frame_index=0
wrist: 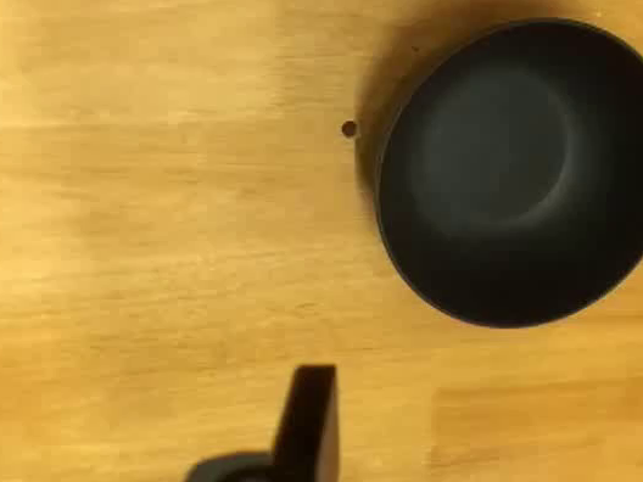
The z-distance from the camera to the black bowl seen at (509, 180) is 53.9cm.
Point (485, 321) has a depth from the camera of 50.8cm.
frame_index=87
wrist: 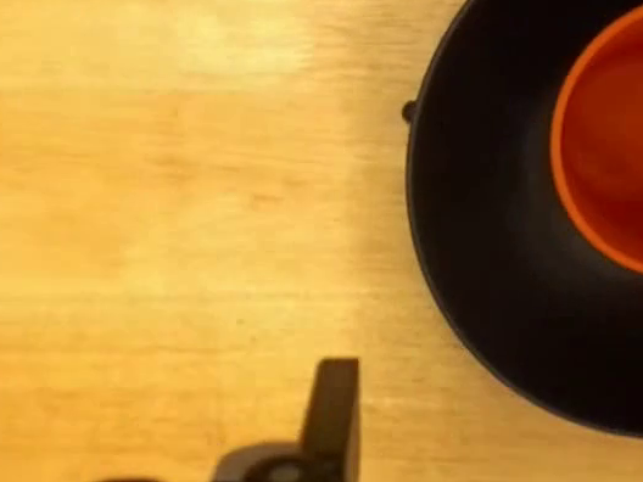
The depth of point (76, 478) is 40.2cm.
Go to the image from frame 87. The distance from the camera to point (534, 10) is 30.4cm.
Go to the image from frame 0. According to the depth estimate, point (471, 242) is 54.7cm from the camera.
